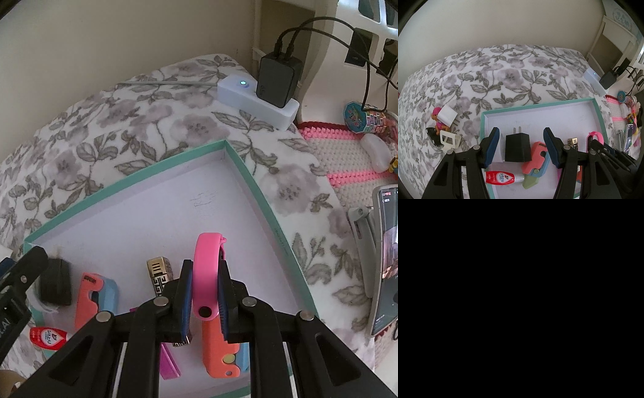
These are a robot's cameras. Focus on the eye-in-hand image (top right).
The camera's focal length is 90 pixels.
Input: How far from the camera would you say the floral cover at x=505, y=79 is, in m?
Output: 0.253 m
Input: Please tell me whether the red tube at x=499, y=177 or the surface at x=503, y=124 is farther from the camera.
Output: the surface at x=503, y=124
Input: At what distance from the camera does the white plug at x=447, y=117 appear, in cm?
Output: 16.7 cm
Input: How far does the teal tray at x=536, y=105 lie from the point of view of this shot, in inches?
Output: 7.6 in
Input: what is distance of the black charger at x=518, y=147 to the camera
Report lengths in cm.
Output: 14.9 cm
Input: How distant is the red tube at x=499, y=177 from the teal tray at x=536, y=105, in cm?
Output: 15.6 cm
